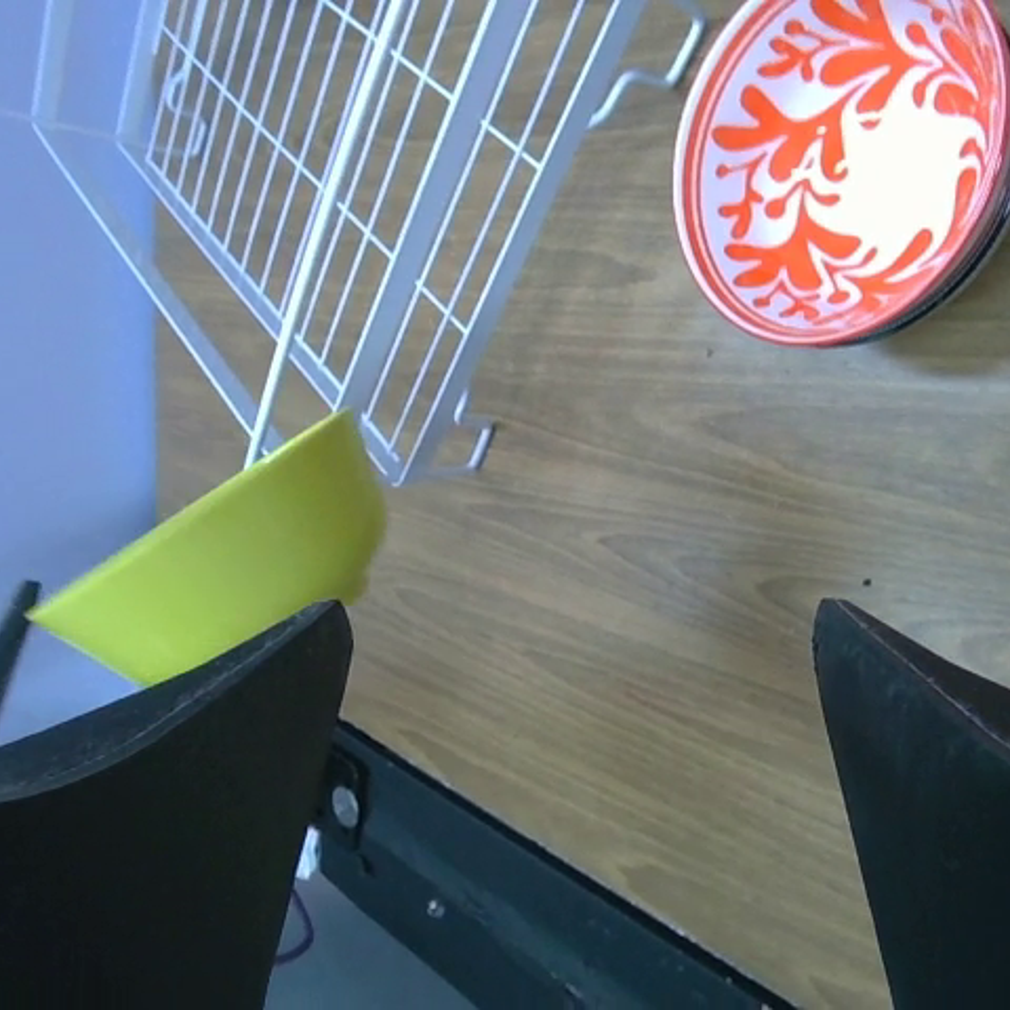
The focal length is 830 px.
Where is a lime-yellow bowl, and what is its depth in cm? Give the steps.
Position in the image: (280, 537)
Edges: (101, 661), (377, 484)
Size in the image = √((377 − 101)² + (661 − 484)²) = 328 px
Real size ≈ 9.0 cm
Distance = focal length × real size ÷ size in the image = 830 × 9.0 ÷ 328 = 22.8 cm
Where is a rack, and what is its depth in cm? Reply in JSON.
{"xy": [430, 179], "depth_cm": 30.8}
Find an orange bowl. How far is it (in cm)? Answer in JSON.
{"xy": [846, 146], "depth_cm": 28.5}
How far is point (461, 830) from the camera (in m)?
0.506
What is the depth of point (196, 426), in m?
0.684
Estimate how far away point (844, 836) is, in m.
0.346
